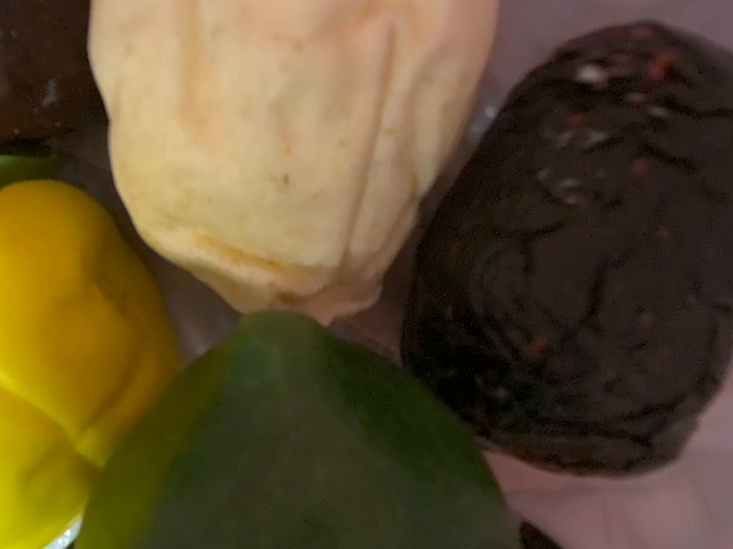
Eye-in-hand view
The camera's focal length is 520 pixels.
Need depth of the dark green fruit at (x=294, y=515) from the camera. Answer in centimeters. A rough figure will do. It's 6 centimeters away.
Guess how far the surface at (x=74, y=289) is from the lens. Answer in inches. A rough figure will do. It's about 4 inches away.
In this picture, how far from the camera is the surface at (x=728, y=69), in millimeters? Around 88 millimeters.
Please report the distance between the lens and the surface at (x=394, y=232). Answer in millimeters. 92 millimeters or so.
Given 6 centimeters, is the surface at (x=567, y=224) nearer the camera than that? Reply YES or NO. NO
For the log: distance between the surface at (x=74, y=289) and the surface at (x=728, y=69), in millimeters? Approximately 116 millimeters.
